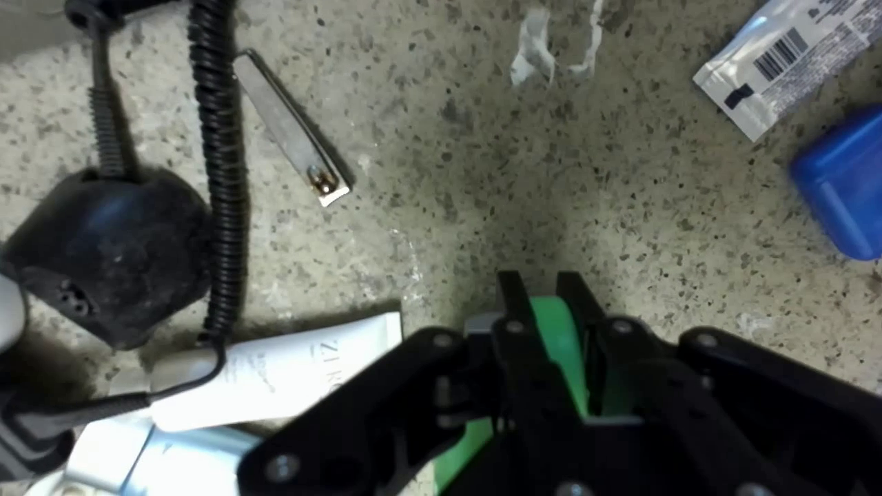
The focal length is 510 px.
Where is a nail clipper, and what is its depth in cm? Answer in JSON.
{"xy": [293, 127], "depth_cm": 17.7}
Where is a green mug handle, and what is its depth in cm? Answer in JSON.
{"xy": [561, 344], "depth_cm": 14.2}
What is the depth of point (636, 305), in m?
0.217
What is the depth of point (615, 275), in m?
0.211
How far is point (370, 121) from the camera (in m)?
0.185
